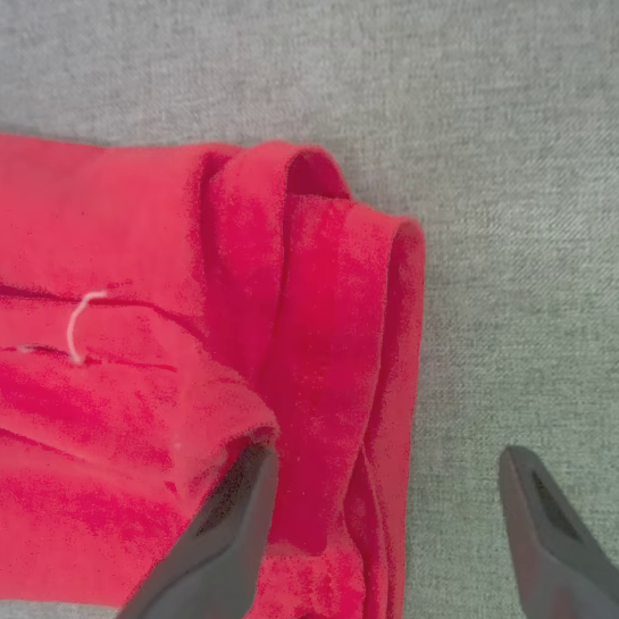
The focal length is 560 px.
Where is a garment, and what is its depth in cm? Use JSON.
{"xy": [19, 316], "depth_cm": 12.4}
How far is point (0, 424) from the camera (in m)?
0.131
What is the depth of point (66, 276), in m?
0.120
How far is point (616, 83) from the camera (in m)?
0.119
